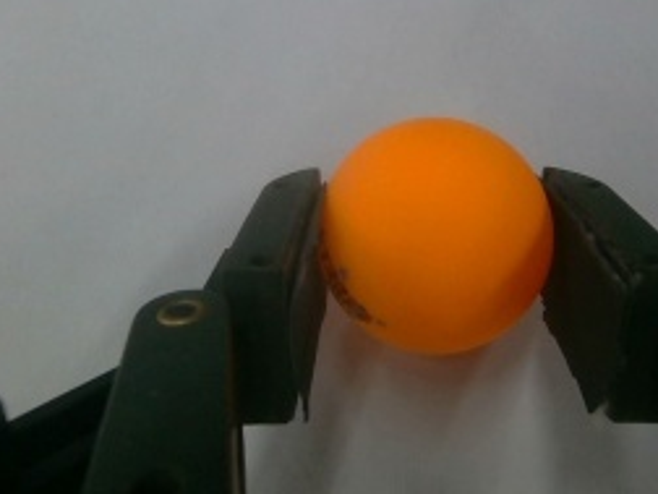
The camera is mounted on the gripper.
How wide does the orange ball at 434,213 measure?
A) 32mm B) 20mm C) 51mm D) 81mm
A
